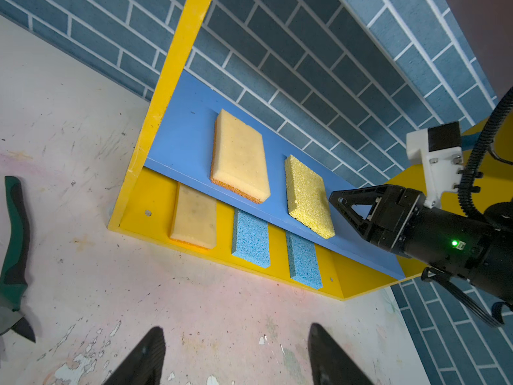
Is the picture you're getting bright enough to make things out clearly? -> Yes, it's well lit.
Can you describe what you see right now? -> A blue and yellow shelf with several sponges sits on a worn white surface against blue tiles, with a black robot gripper reaching in from the right and a pair of green-handled tools at the left.
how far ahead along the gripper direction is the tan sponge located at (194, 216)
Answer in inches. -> 9.5 in
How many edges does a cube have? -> Twelve.
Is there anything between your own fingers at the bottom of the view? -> No, the fingers at the bottom edge are open with nothing held between them.
